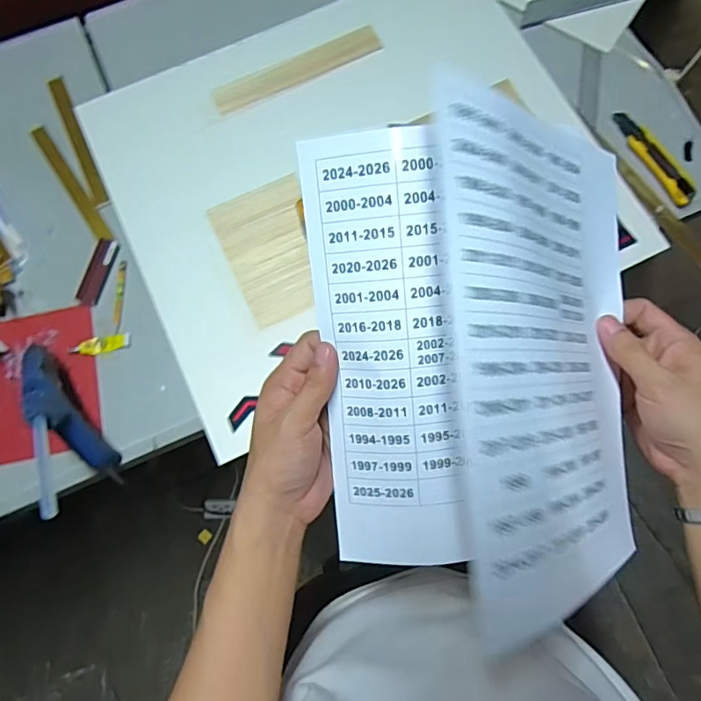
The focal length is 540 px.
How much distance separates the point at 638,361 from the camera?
367 mm

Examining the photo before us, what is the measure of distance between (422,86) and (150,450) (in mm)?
654

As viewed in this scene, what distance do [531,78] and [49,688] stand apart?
5.263 ft

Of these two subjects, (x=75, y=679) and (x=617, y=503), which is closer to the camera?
(x=617, y=503)

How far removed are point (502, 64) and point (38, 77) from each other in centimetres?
71.5

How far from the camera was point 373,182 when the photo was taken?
340mm

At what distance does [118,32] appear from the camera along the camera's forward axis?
84.9 centimetres

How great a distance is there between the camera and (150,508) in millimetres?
1343

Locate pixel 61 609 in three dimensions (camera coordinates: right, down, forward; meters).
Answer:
(-0.681, 0.610, 1.271)

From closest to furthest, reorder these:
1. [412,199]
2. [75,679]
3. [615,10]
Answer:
[412,199]
[615,10]
[75,679]

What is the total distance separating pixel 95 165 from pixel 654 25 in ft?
3.042

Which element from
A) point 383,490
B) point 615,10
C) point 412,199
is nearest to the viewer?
point 412,199

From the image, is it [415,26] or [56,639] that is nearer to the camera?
[415,26]

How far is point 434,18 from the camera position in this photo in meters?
0.840

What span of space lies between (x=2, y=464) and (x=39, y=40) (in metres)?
0.653

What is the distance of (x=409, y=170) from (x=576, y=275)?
0.455ft

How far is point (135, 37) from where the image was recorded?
0.849m

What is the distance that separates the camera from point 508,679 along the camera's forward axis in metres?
0.354

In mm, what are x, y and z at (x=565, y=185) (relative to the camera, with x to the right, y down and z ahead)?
(147, -113, 368)

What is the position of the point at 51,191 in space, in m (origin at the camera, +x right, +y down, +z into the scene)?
(-0.439, -0.233, 0.792)

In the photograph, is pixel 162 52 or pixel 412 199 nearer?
pixel 412 199

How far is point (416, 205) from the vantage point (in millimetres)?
338

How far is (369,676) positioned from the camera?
39.0 cm
